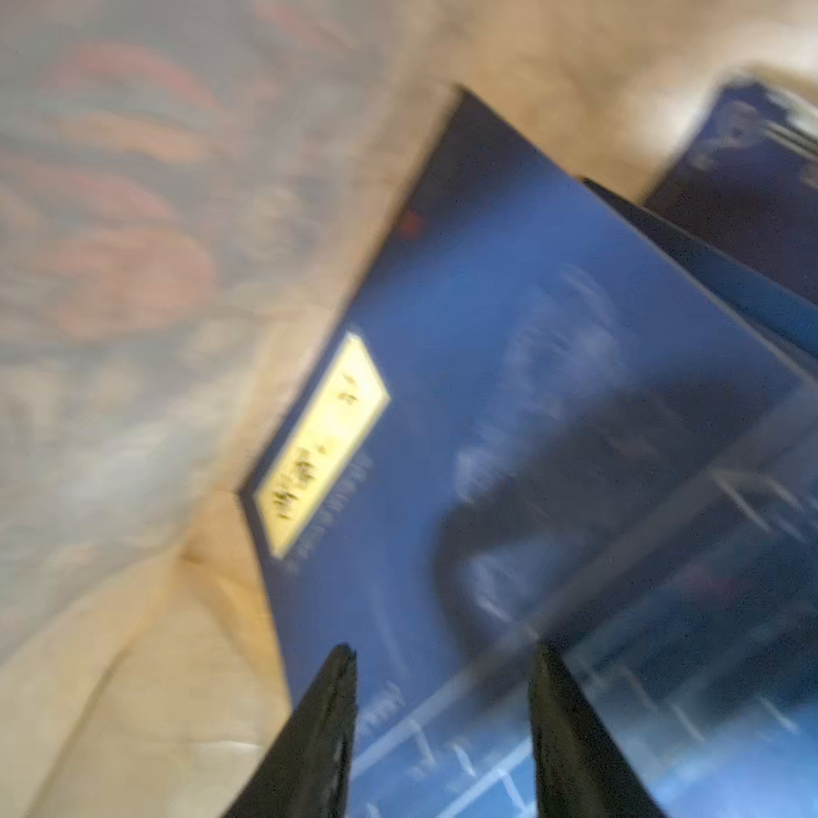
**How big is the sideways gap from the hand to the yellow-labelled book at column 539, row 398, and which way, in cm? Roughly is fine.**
2 centimetres right.

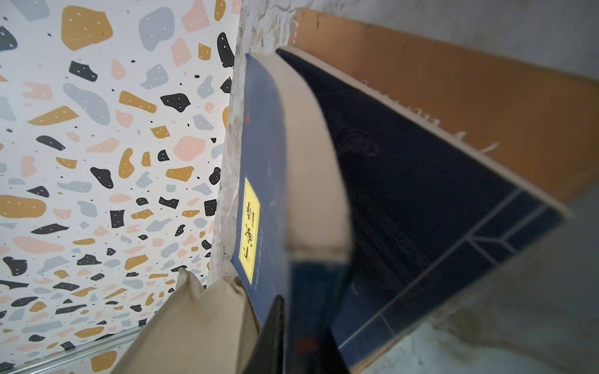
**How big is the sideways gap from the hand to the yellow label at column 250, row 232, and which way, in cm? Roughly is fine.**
3 centimetres left.

